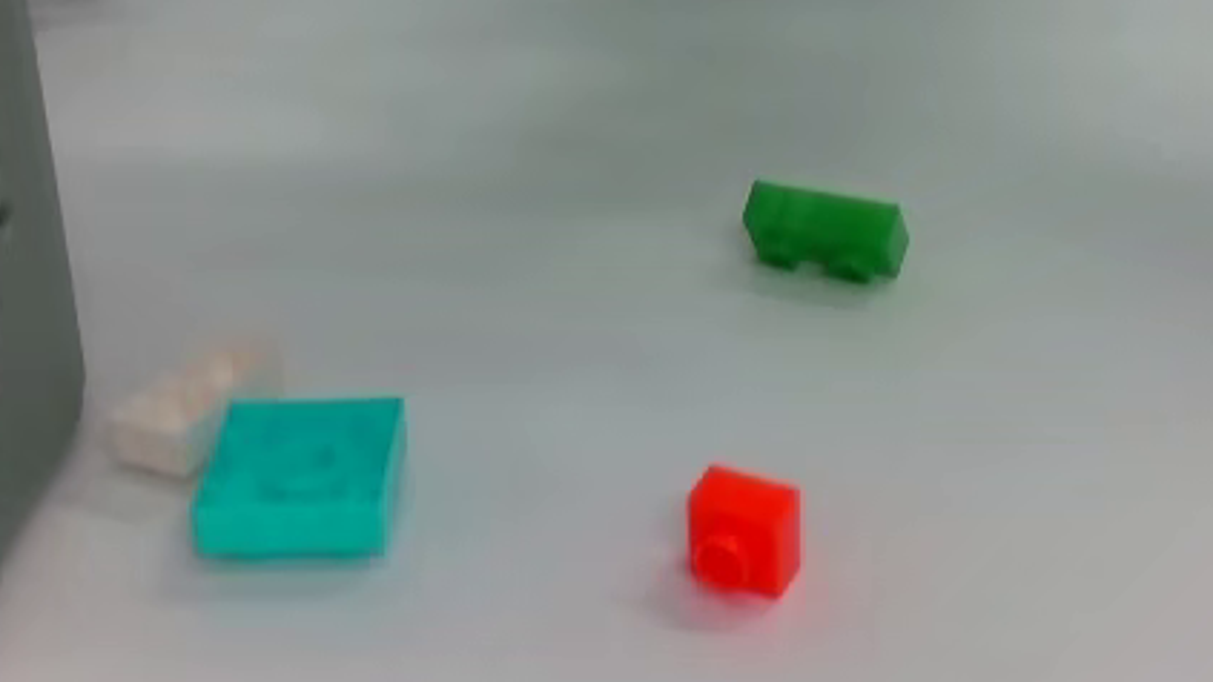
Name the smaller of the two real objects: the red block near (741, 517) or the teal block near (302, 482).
the red block
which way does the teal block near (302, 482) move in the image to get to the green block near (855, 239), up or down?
up
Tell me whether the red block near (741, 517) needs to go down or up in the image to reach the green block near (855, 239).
up
